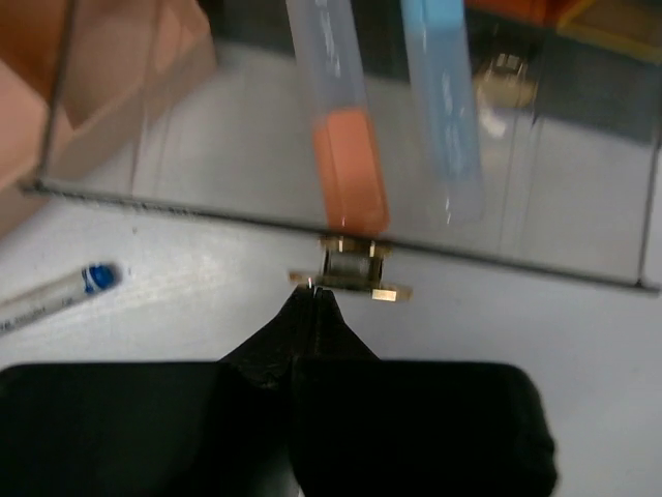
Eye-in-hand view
> Of the surface at (273, 323) and the surface at (574, 403), which sits deeper in the scene?
surface at (574, 403)
> Of the surface at (542, 38) and the surface at (482, 333), which sits deeper in the scene?
surface at (482, 333)
> How far from the camera would you say the surface at (508, 205) is? (in cm) Digits only.
26.7
> If I'm looking through this camera, how far away is the surface at (533, 217)? (in cm) Digits only.
27.0
> What is the distance between the camera and the surface at (470, 263)? (in cm) Digits only.
26.1
> how far apart the surface at (508, 205) and the surface at (542, 38)
(in cm) Digits only.
10.6
